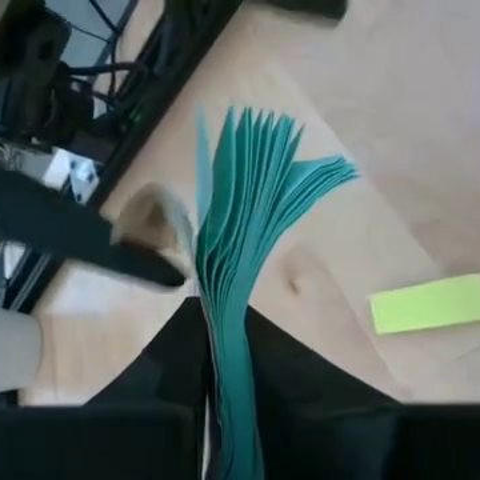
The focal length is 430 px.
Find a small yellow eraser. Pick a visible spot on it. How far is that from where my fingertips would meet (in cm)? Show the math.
Where the fingertips would meet: at (216, 319), depth ≈ 11.0 cm
Small yellow eraser: at (431, 304), depth ≈ 19.3 cm
Ahead = object depth − fingertip depth = 19.3 − 11.0 = 8.3 cm
Right of the fingertips ≈ 10.5 cm
Down from the fingertips ≈ 0.8 cm
Straight-line distance = √(ahead² + right² + down²) = √(8.3² + 10.5² + 0.8²) = 13.4 cm
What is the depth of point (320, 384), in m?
0.063
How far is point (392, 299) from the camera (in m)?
0.207
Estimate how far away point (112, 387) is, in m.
0.065
